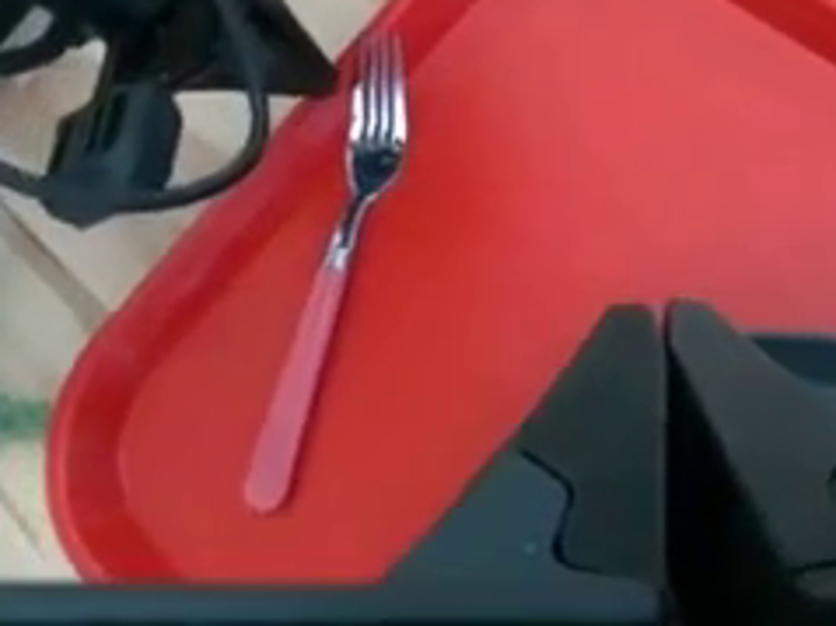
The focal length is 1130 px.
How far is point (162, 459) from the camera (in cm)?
46.1
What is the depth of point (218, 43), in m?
0.399
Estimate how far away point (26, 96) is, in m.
0.555
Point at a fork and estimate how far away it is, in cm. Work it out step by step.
Position in the image: (376, 99)
Edges: (273, 508), (398, 45)
Size in pixels = sqrt((398 - 273)^2 + (508 - 45)^2) = 480 px
Real size: about 19.3 cm
Depth = focal length * real size / size in pixels = 1130 * 19.3 / 480 = 45.4 cm
